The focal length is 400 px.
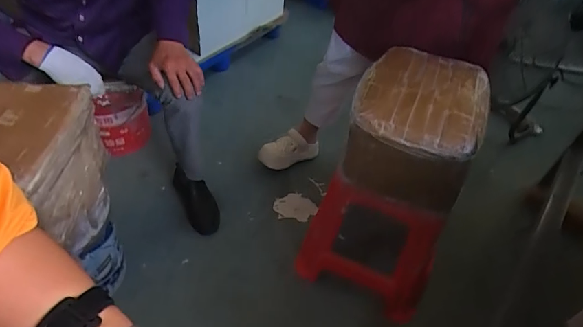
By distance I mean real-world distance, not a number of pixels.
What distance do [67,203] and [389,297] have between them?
79.6cm

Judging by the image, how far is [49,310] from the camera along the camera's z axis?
12.03 inches

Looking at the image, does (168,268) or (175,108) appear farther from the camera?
(168,268)

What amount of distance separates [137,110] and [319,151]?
666mm

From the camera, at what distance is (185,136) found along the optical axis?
1.16 meters

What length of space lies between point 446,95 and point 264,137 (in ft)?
2.37

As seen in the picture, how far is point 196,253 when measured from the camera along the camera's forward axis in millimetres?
1262

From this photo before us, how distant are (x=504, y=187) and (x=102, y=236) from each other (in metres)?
1.50

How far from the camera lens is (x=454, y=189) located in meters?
0.83

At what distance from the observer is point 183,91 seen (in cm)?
98.7

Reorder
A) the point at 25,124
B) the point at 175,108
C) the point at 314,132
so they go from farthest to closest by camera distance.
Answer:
the point at 314,132 > the point at 175,108 > the point at 25,124

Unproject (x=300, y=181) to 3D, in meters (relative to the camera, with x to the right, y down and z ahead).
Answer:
(0.031, 0.066, 1.466)

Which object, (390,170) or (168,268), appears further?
(168,268)

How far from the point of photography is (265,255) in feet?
4.08

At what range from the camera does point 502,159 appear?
167.4 cm

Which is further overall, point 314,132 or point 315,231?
point 314,132

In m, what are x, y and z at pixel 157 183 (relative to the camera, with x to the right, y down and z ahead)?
(-0.469, 0.071, 1.414)

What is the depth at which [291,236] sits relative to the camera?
127.9 cm

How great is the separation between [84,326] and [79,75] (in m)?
0.96

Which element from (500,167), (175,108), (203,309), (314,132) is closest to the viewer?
(175,108)

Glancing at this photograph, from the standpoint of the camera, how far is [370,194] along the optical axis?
939 millimetres

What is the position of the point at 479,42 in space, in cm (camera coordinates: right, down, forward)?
(45.6, -29.4, 97.8)

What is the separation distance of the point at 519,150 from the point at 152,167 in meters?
1.48
